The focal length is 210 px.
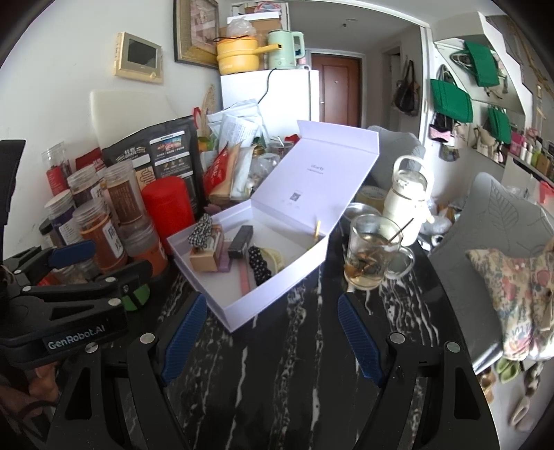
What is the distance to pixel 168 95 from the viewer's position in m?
0.603

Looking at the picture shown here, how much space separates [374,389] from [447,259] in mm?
467

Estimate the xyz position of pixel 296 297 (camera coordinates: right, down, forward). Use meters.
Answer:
(0.040, 0.102, 0.342)

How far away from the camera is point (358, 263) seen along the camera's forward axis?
0.310m

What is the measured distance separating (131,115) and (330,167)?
566 millimetres

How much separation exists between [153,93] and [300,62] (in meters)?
0.852

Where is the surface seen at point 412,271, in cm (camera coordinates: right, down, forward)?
(28.5, 7.1, 36.4)

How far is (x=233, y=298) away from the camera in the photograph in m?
0.340

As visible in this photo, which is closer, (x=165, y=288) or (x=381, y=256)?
(x=381, y=256)

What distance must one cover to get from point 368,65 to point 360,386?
402.2cm

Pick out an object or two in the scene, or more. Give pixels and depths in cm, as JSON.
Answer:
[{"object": "white kettle", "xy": [407, 194], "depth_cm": 35.8}, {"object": "dotted scrunchie", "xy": [259, 263], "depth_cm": 37.5}, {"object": "black tube", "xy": [239, 240], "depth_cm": 41.2}, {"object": "white gift box", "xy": [277, 294], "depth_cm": 33.5}, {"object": "red canister", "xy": [166, 204], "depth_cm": 37.0}, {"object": "tan carton", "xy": [204, 258], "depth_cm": 35.1}]

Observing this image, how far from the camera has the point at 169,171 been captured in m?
0.448

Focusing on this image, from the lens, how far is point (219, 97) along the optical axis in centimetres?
102.4

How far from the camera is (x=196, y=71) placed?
76.3cm

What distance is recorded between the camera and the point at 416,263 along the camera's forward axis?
14.88 inches

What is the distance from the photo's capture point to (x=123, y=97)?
39.1 cm

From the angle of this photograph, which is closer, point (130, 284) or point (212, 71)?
point (130, 284)

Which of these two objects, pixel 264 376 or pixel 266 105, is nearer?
pixel 264 376
